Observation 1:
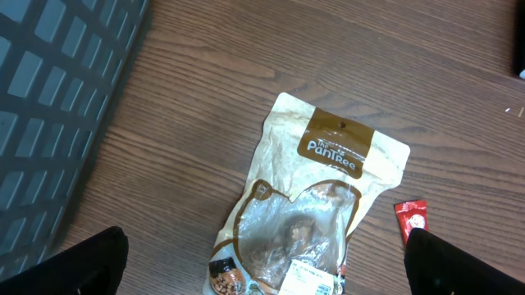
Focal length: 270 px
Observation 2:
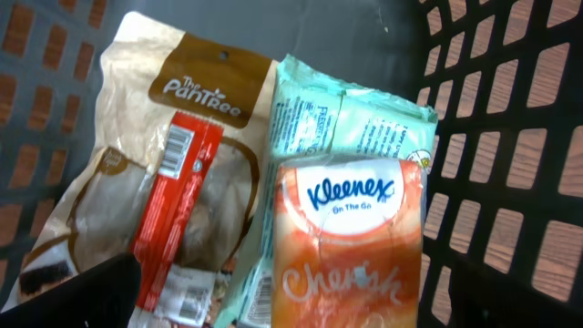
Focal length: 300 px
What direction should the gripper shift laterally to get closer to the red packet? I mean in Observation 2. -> left
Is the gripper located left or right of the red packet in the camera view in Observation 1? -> left
